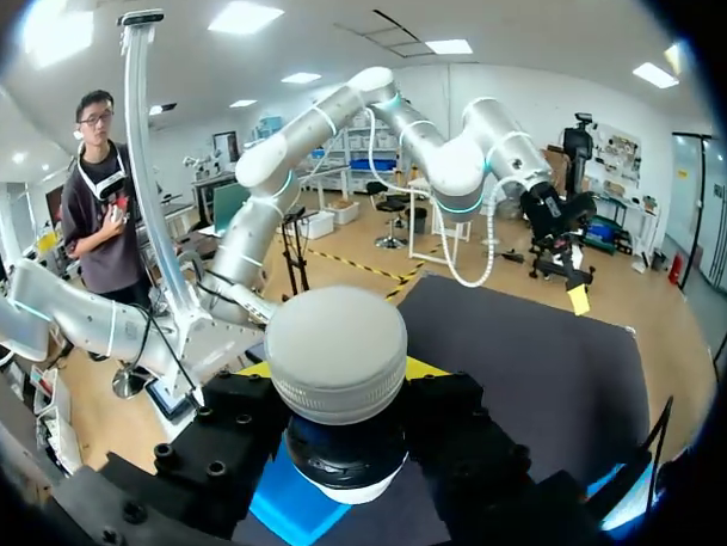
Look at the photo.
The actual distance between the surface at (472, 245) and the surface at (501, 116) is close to 250 centimetres.
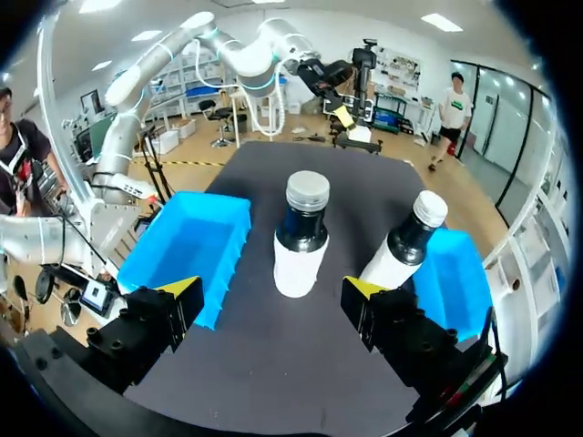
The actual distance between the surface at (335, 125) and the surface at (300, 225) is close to 304 centimetres.
